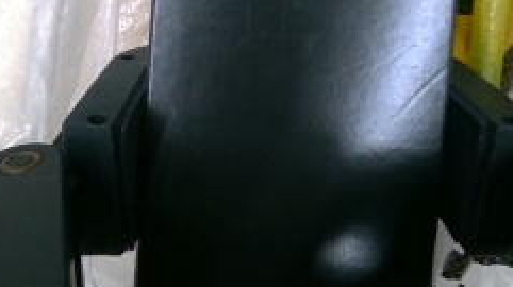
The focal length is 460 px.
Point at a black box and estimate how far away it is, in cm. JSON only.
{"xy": [299, 58], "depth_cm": 8.0}
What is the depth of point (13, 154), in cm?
7.3
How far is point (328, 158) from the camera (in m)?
0.079
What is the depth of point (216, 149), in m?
0.080
